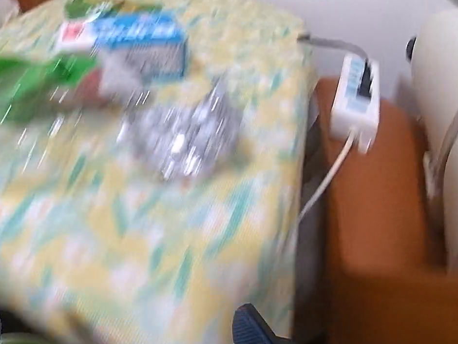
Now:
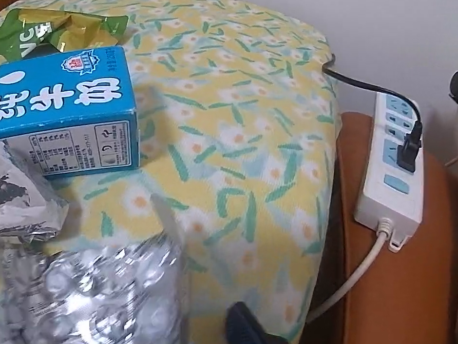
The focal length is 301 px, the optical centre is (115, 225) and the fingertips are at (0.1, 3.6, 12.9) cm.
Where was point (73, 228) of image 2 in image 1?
[153, 99]
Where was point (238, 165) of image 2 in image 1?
[244, 79]
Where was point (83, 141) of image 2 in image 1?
[156, 54]
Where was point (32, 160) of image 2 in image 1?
[125, 64]
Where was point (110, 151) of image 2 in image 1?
[170, 62]
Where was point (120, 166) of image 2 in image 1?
[175, 72]
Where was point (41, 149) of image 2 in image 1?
[132, 57]
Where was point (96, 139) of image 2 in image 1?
[164, 53]
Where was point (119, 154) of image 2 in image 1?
[175, 65]
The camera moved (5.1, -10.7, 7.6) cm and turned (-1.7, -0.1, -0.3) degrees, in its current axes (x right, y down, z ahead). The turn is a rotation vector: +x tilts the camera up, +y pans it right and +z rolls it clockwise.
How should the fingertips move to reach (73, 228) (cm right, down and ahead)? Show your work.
Same point in image 1: (153, 99)
Lens distortion: too large to triangulate
Estimated depth ≈ 14.4 cm
Right of the camera = (x − centre x) × depth ÷ focal length = (73 − 115) × 14.4 ÷ 301 = -2.0 cm
Down from the camera = (y − centre y) × depth ÷ focal length = (228 − 225) × 14.4 ÷ 301 = 0.1 cm
Offset = (right, down, depth) − fingertips = (-2.0, 0.1, 14.4) − (0.1, 3.6, 12.9) = (-2.1, -3.5, 1.5) cm
Between the fingers? no
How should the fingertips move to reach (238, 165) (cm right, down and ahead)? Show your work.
Same point in image 1: (244, 79)
Lens distortion: too large to triangulate
Estimated depth ≈ 15.4 cm
Right of the camera ≈ 6.8 cm
Down from the camera ≈ -3.3 cm
Offset = (right, down, depth) − fingertips = (6.8, -3.3, 15.4) − (0.1, 3.6, 12.9) = (6.7, -6.9, 2.5) cm
Between the fingers? no
